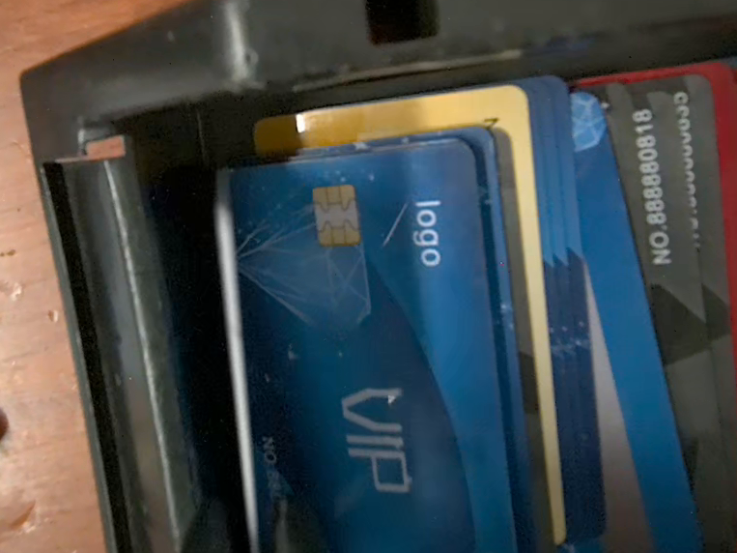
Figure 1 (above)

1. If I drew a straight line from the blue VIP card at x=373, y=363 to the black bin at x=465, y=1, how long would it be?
They're about 8.1 centimetres apart.
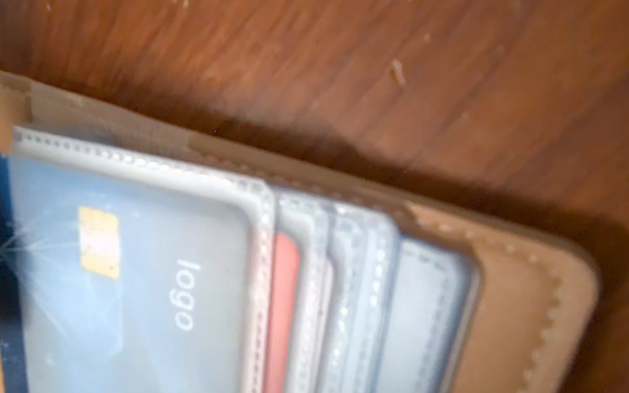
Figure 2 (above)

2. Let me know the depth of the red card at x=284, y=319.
It's roughly 8.1 centimetres from the lens.
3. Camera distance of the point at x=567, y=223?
Somewhere near 6.8 centimetres.
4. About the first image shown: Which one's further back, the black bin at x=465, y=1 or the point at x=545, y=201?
The farther one is the point at x=545, y=201.
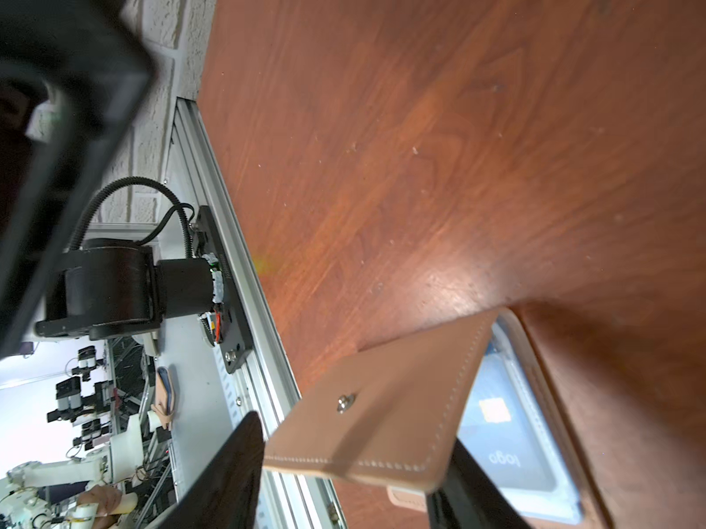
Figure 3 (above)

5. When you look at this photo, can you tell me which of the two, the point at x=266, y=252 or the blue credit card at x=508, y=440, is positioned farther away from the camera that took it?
Looks like the point at x=266, y=252.
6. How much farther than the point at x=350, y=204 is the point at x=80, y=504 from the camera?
It's 51.6 centimetres deeper.
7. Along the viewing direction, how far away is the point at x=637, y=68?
Roughly 9.5 centimetres from the viewpoint.
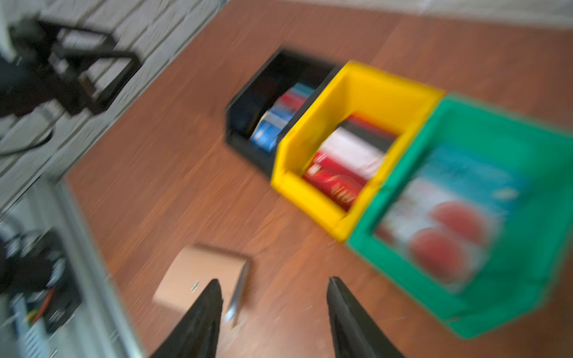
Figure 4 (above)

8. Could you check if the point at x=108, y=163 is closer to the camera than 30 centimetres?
No
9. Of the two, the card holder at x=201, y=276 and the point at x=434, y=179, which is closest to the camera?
The point at x=434, y=179 is closest.
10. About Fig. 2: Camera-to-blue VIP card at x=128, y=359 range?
Close to 9.6 centimetres.
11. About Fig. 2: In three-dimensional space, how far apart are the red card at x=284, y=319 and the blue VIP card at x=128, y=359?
Roughly 3.7 centimetres.
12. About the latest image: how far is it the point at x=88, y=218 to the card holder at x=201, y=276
I get 34.2 centimetres.
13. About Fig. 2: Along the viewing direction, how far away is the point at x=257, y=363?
Close to 8.5 centimetres.
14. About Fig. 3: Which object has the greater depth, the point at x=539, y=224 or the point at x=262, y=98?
The point at x=262, y=98 sits farther back.
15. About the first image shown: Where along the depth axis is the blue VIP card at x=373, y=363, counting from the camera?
Its depth is about 13.2 centimetres.
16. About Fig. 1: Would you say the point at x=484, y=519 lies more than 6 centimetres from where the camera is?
Yes
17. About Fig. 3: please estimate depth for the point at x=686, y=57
That's 8.8 centimetres.
